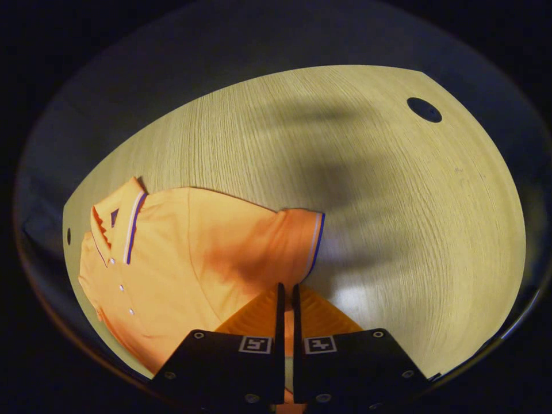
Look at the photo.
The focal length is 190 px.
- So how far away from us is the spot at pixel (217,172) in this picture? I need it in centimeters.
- 18.2cm
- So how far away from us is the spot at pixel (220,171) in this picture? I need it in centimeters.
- 18.2cm
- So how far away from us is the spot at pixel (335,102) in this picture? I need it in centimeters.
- 18.3cm
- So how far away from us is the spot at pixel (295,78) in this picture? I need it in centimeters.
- 20.8cm
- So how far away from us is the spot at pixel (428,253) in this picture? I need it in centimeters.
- 12.5cm
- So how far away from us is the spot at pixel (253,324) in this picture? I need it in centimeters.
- 8.3cm
